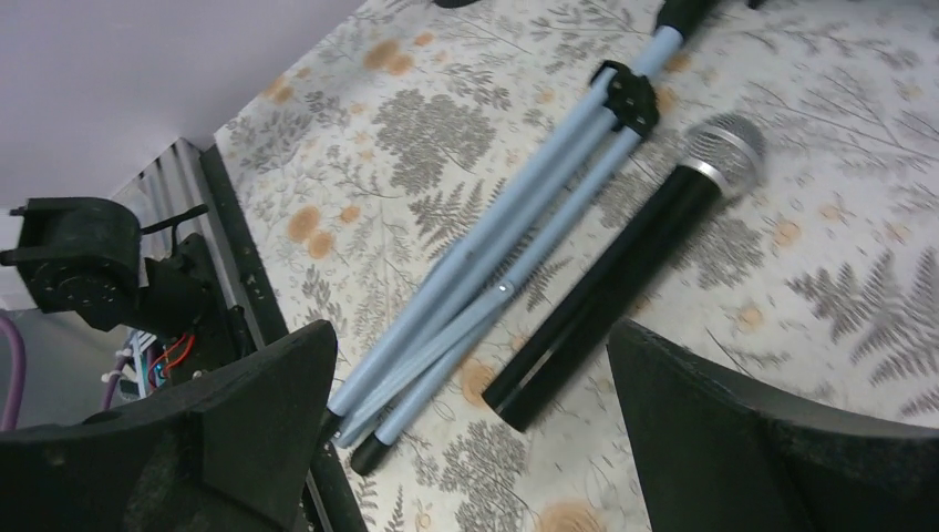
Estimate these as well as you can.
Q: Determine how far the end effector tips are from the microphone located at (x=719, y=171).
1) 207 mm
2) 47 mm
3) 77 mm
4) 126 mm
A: 1) 207 mm
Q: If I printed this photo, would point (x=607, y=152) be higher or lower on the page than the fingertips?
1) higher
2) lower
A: 1) higher
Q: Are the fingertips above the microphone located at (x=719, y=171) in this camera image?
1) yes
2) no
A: 2) no
